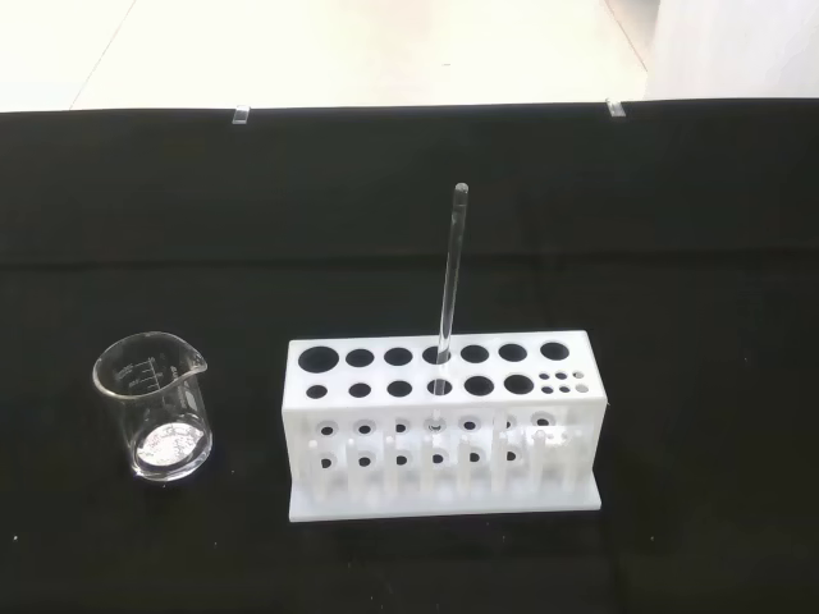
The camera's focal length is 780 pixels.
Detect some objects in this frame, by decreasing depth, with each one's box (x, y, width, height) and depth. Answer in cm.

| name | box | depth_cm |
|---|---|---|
| clear glass beaker | [92, 331, 120, 151] | 61.2 |
| white test tube rack | [283, 331, 324, 191] | 55.8 |
| glass stirring rod | [434, 183, 34, 212] | 46.2 |

